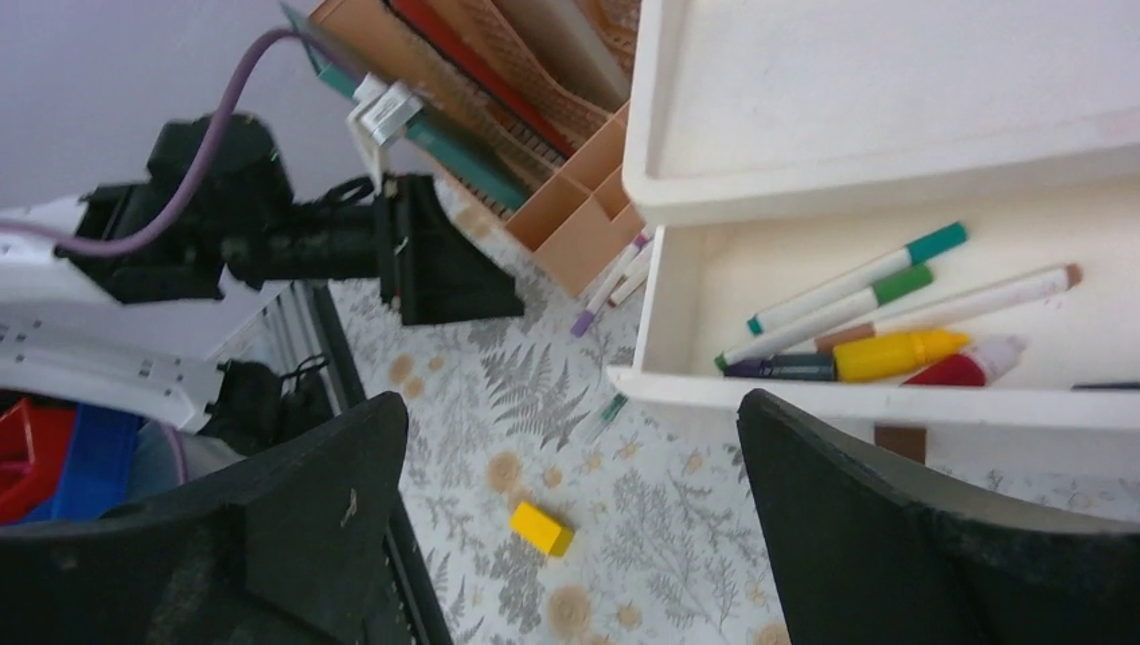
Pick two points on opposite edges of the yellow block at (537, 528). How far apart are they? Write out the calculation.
True span ≈ 5.5 cm
Endpoints: (515, 513), (566, 547)
Span in pixels = sqrt((566 - 515)^2 + (547 - 513)^2) = 61 px
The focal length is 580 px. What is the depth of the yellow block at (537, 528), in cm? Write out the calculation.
Depth = focal length * true span / span in pixels = 580 * 5.5 / 61 = 52.3 cm
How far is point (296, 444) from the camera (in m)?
0.103
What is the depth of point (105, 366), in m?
0.521
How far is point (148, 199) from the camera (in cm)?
37.0
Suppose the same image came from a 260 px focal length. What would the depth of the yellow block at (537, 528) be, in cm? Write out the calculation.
Depth = focal length * true span / span in pixels = 260 * 5.5 / 61 = 23.4 cm
